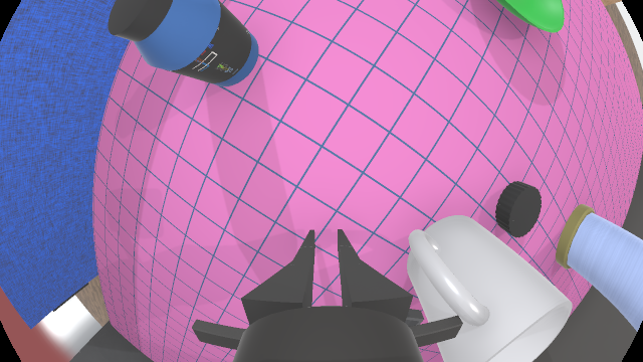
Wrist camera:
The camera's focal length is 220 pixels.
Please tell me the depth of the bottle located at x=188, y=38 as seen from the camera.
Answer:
I'd estimate 6.8 cm.
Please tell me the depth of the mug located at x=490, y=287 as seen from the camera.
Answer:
I'd estimate 7.5 cm.
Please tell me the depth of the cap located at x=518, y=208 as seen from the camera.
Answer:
I'd estimate 12.6 cm.
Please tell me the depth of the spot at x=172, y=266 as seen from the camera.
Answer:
I'd estimate 18.5 cm.
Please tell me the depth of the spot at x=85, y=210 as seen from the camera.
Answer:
I'd estimate 27.6 cm.
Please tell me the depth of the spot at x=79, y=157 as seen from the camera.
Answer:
I'd estimate 22.3 cm.
